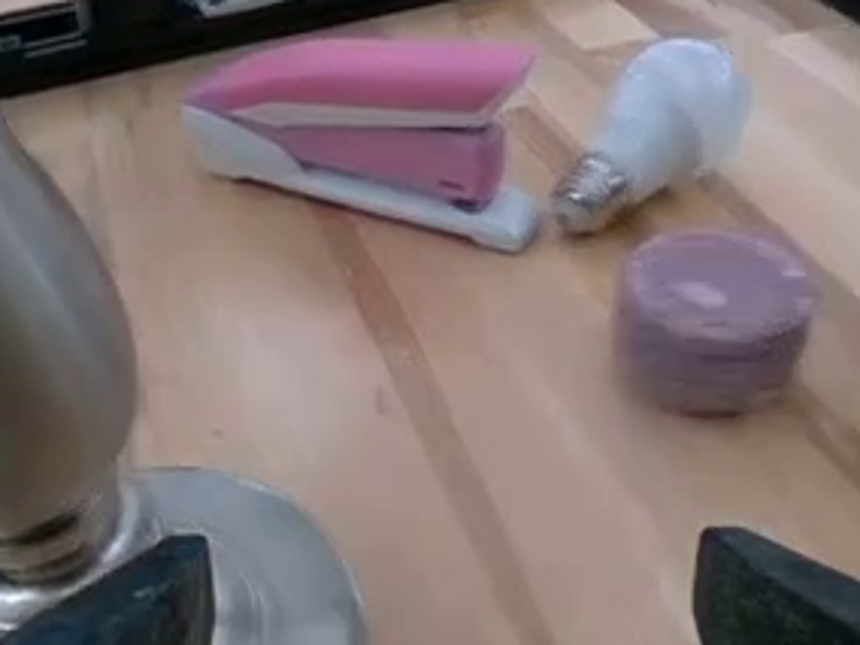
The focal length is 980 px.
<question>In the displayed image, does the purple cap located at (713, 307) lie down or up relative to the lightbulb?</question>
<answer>Down.</answer>
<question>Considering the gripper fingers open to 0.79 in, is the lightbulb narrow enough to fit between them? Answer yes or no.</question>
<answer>No.</answer>
